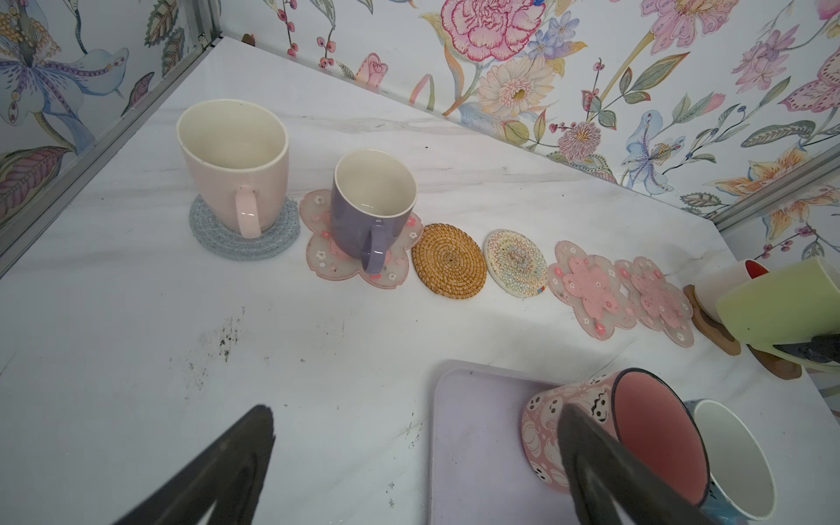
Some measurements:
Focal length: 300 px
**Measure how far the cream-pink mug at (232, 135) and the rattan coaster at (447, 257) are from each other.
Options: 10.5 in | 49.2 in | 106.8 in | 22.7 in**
10.5 in

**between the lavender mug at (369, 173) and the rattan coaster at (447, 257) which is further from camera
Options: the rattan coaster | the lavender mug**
the rattan coaster

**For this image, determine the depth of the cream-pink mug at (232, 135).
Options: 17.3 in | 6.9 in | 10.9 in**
10.9 in

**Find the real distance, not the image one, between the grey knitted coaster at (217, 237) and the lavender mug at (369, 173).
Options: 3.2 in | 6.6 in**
6.6 in

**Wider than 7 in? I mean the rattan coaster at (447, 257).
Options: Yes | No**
No

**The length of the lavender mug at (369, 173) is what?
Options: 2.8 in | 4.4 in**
4.4 in

